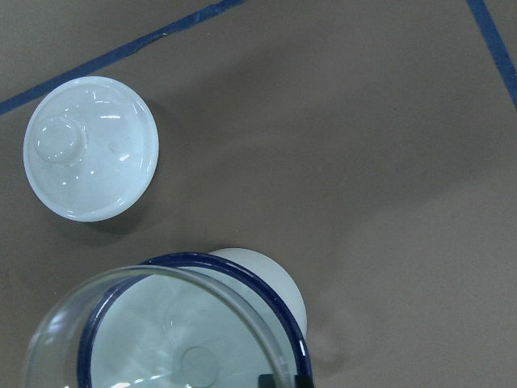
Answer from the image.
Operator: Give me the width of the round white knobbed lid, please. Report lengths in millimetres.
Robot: I'd estimate 99mm.
